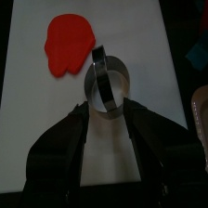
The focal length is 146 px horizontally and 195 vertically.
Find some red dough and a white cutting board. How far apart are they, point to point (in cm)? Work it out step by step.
Red dough: pixel (70, 44), depth ≈ 22.9 cm
White cutting board: pixel (18, 134), depth ≈ 21.9 cm
Difference across the image ≈ 12.9 cm
Depth difference = 22.9 - 21.9 = 1.0 cm
Distance = sqrt(difference across the image^2 + depth difference^2) = sqrt(12.9^2 + 1.0^2) = 12.9 cm
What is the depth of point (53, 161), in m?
0.070
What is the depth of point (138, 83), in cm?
20.2
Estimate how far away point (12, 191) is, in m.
0.198
